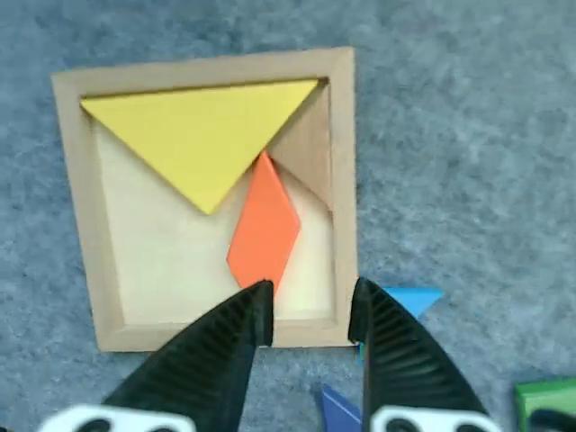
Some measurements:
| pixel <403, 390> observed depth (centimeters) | 8.3 |
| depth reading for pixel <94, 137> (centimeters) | 17.1 |
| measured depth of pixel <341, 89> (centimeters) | 15.3 |
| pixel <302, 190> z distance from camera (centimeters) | 16.7 |
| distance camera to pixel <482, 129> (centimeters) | 15.9 |
